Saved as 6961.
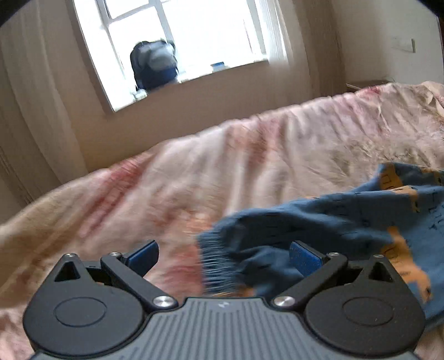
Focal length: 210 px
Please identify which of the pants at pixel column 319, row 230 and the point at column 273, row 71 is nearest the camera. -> The pants at pixel column 319, row 230
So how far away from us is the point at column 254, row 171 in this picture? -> 304 mm
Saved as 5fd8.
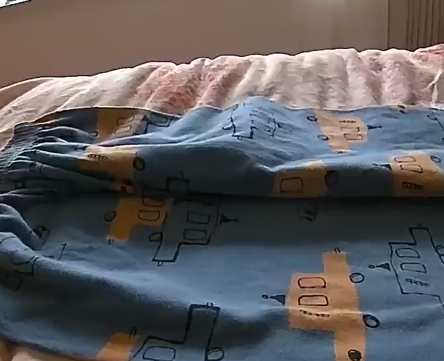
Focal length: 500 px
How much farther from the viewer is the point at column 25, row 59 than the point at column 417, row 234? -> 1345 mm
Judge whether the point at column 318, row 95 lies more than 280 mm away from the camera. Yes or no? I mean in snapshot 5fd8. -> Yes
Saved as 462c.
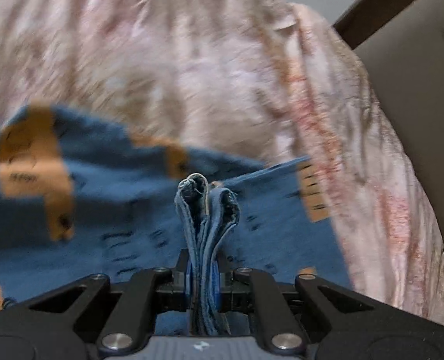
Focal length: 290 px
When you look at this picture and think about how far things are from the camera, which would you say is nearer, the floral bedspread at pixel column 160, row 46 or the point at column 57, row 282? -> The point at column 57, row 282
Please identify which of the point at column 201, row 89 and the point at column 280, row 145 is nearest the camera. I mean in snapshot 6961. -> The point at column 280, row 145
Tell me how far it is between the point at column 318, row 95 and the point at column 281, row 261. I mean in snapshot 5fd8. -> 248 mm
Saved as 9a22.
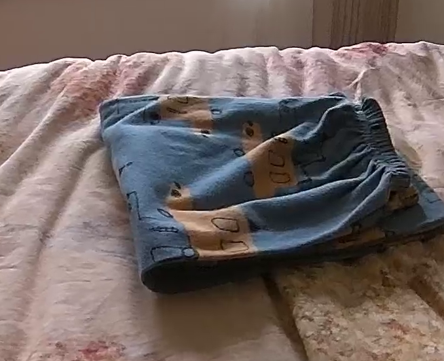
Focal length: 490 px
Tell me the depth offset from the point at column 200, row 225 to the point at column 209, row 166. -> 66 mm
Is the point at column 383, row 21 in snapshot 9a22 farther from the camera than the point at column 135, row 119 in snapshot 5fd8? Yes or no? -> Yes
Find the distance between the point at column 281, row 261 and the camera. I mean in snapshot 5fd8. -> 282 mm
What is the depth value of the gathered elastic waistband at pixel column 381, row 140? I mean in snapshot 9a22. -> 372 mm
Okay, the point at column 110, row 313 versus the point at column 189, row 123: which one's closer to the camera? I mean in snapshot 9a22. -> The point at column 110, row 313
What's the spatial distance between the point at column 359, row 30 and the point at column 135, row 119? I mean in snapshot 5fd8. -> 1442 mm
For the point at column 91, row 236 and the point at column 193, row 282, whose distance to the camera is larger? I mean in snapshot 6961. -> The point at column 91, row 236
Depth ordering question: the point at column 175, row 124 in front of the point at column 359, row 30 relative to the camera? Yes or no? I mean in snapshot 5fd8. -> Yes
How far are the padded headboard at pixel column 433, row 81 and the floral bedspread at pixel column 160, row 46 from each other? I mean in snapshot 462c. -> 717 mm
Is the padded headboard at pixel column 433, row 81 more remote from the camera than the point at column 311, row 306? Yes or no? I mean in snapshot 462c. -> Yes
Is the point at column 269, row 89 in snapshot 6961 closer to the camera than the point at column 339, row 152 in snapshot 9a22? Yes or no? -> No
